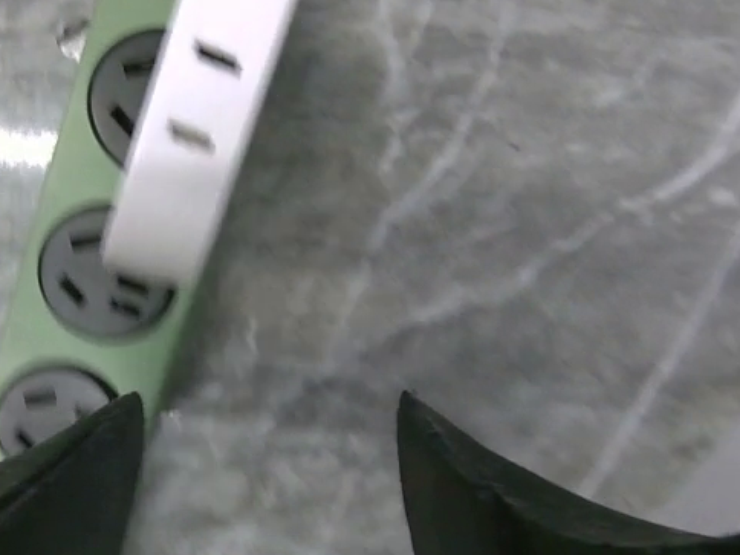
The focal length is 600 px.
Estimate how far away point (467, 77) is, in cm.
17.8
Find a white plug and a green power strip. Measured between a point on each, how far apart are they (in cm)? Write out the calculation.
White plug: at (231, 22), depth ≈ 9.2 cm
Green power strip: at (40, 347), depth ≈ 16.2 cm
Offset across the image ≈ 7.8 cm
Depth offset = 16.2 − 9.2 = 7.0 cm
Distance = √(offset across the image² + depth offset²) = √(7.8² + 7.0²) = 10.5 cm
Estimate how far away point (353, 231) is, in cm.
18.6
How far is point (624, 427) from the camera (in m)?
0.20
